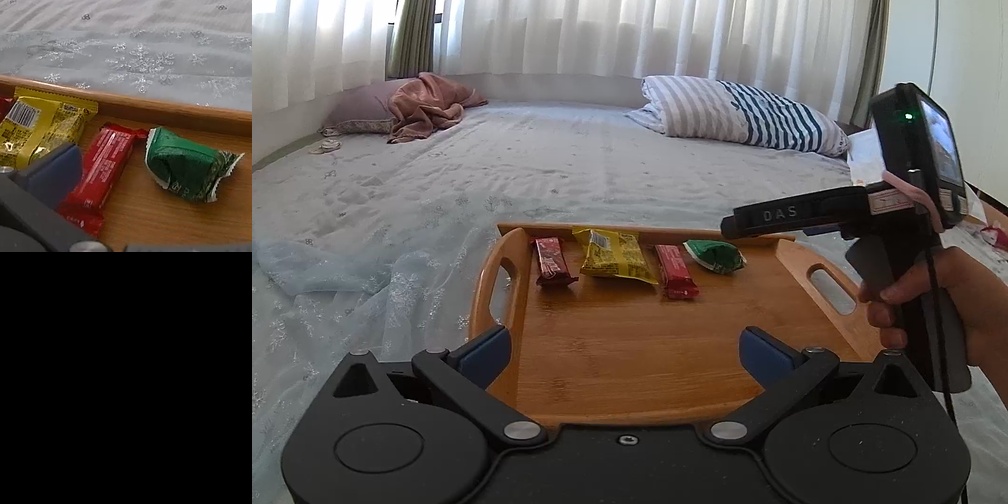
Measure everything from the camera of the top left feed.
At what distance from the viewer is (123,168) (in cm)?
24.4

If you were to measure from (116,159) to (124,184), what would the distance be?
0.058ft

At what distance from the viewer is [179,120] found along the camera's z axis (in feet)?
0.875

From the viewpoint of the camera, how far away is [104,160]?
24.1 cm

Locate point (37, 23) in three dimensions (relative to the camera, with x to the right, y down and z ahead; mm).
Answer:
(-117, -128, 445)

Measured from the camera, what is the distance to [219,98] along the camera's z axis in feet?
0.969

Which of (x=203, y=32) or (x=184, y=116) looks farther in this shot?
(x=203, y=32)

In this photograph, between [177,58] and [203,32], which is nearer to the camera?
[177,58]

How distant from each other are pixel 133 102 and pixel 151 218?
0.094m

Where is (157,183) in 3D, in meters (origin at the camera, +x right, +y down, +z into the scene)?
(0.020, 0.038, 0.237)

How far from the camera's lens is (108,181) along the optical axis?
22.9 cm

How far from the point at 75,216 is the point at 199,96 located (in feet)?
0.490

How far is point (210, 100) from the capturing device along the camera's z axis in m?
0.294

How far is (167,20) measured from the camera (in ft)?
1.329

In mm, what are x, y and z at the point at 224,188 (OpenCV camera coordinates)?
(62, 42, 226)

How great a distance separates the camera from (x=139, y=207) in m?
0.227

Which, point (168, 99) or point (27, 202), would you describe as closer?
point (27, 202)

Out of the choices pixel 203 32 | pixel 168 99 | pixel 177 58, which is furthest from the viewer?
pixel 203 32

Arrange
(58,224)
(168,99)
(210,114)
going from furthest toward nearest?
(168,99) > (210,114) > (58,224)

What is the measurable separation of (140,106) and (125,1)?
242 millimetres

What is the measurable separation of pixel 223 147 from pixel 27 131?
0.144 meters

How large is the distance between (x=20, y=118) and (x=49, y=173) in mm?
169

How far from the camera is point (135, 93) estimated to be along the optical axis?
31.2 centimetres
